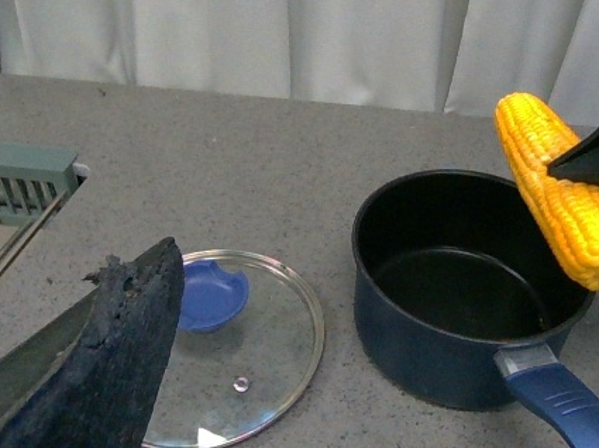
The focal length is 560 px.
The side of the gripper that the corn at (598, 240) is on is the right.
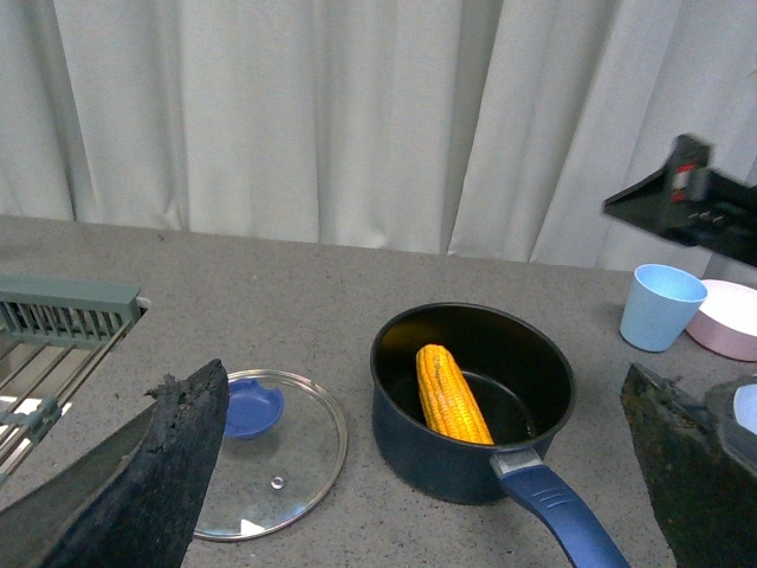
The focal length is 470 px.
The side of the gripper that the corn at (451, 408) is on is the right.
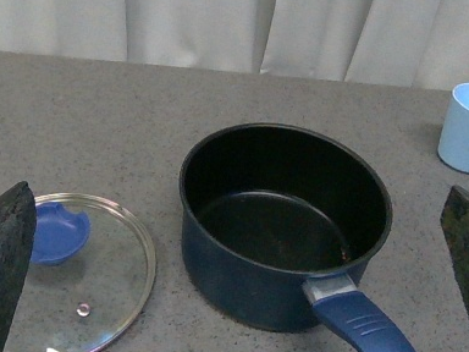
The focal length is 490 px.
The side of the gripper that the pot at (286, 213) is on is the right.
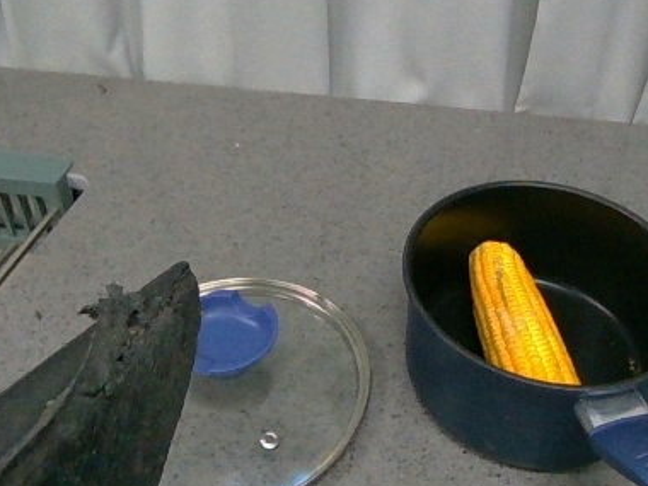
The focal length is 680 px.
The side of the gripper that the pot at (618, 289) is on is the right.
